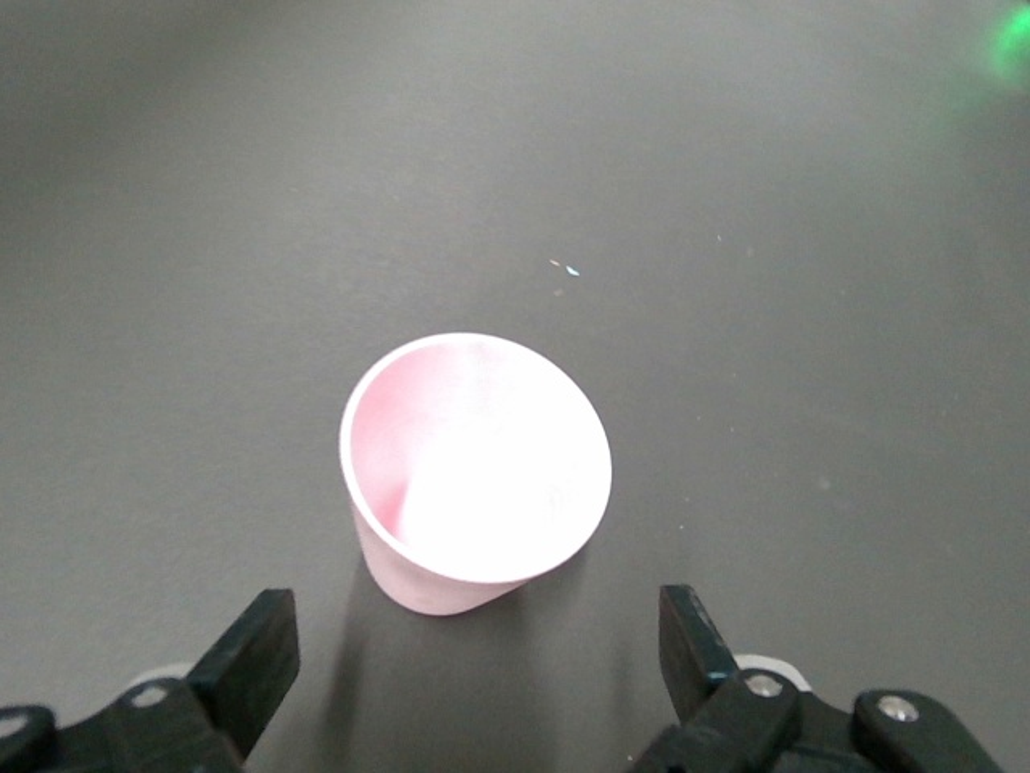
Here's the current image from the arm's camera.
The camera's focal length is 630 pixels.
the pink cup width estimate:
3 inches.
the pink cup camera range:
9 inches.
